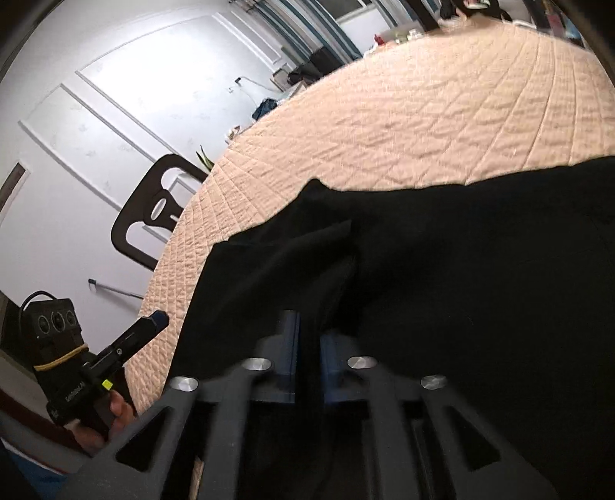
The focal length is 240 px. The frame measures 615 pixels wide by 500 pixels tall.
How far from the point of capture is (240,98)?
2052mm

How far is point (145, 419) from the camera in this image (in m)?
0.04

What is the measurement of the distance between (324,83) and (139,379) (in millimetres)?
695

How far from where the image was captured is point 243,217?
28.5 centimetres

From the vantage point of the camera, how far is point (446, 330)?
86 millimetres

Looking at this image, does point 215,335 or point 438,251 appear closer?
point 438,251

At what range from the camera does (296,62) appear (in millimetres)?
3013

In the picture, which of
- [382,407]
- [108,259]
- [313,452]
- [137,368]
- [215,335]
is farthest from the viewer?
[108,259]

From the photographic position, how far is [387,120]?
20.2 centimetres

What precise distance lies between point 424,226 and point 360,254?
40 millimetres

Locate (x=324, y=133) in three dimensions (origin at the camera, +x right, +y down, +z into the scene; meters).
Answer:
(0.024, -0.160, 0.272)

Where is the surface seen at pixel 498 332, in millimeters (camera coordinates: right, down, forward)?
(78, 30, 69)

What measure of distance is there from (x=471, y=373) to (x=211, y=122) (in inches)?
90.54

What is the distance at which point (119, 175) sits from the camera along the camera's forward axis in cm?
112.7

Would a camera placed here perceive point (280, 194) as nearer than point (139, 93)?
Yes

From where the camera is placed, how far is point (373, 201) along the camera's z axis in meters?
0.14

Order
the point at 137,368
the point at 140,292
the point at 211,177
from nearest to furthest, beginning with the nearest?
the point at 137,368 < the point at 211,177 < the point at 140,292

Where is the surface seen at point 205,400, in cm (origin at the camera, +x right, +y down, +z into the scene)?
(-3.2, 4.5, 6.1)

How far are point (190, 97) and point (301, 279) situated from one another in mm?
2297

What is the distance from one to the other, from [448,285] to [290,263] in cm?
10.1

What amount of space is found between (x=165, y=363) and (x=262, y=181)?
0.28 m

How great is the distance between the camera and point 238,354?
160 mm
